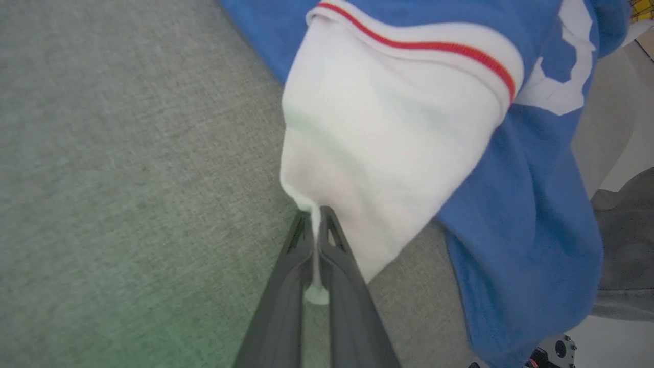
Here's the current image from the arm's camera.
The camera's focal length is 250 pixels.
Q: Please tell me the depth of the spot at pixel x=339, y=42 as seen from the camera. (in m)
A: 0.108
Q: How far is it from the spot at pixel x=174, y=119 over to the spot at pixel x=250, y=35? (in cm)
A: 4.8
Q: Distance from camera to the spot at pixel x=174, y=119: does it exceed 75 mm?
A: Yes
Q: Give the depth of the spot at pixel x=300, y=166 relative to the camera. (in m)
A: 0.106
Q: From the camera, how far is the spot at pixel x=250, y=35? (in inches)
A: 4.1
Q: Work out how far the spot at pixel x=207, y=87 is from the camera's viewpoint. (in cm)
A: 10.4
